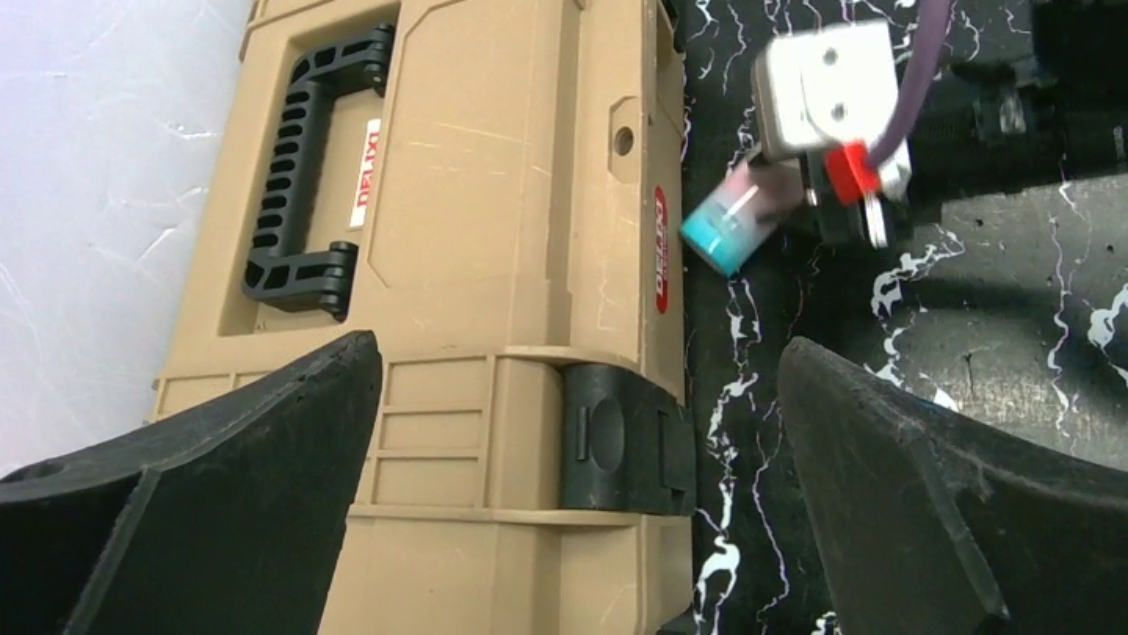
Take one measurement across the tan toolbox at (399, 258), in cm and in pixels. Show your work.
Real size: about 26.2 cm
Opposite edges: (195, 258), (679, 258)
Apparent size = 679 - 195 = 484 px
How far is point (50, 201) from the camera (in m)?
0.31
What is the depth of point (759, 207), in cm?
41.3
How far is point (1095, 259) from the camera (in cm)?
36.3
